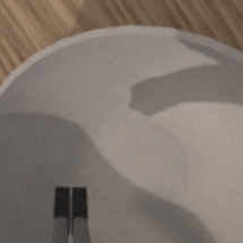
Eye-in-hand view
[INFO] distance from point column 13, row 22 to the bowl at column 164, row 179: 14.3 centimetres.
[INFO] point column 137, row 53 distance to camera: 14.1 centimetres.
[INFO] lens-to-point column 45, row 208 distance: 18.6 centimetres.
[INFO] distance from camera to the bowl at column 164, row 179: 18.5 centimetres.
